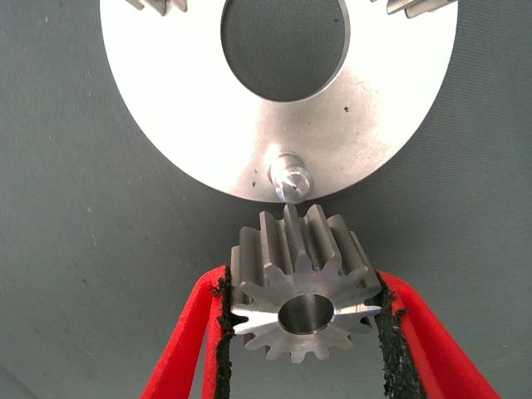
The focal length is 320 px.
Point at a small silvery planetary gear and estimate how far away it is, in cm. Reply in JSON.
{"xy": [303, 309], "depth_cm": 9.1}
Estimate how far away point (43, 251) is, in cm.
14.9
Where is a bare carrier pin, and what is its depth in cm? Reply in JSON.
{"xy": [290, 175], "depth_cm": 12.0}
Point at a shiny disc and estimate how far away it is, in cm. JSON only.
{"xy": [182, 108], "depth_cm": 12.8}
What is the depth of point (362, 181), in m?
0.152
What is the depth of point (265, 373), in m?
0.186
